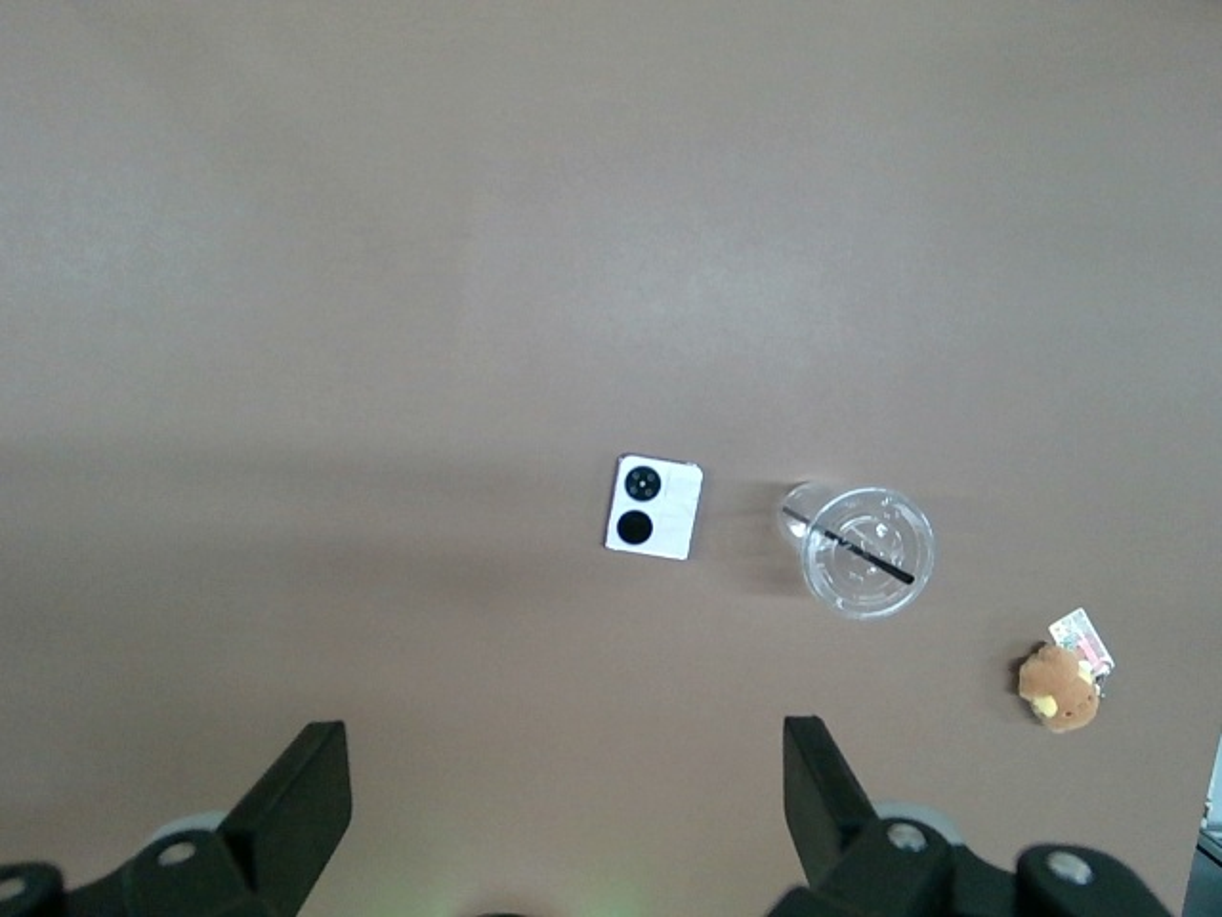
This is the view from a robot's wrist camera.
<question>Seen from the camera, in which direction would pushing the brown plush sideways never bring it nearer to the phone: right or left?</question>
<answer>right</answer>
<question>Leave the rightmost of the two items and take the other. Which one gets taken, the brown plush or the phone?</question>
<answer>the phone</answer>
